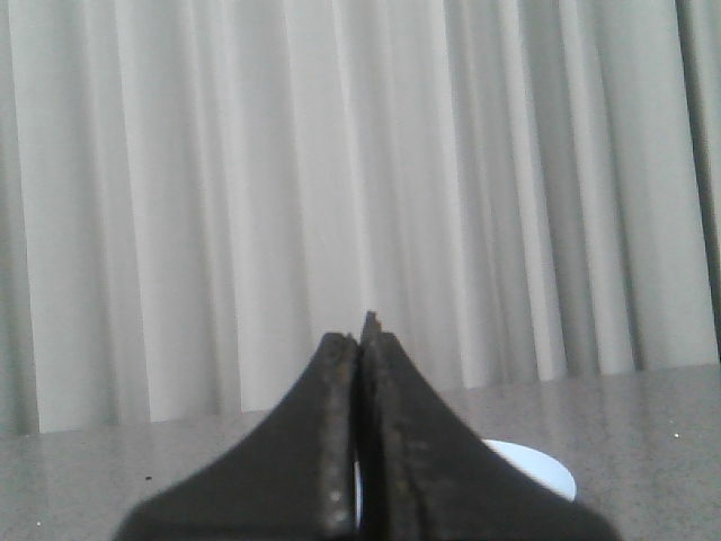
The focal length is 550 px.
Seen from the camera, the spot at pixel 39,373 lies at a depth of 0.778 meters.
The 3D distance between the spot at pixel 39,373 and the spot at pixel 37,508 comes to 0.306 meters.
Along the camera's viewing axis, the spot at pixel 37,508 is 0.518 meters out.
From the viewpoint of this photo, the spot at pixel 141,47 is 0.784 meters away.
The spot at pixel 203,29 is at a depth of 0.795 meters.
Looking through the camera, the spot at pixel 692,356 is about 0.771 meters away.
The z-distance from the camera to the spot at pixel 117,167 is 0.805 meters.
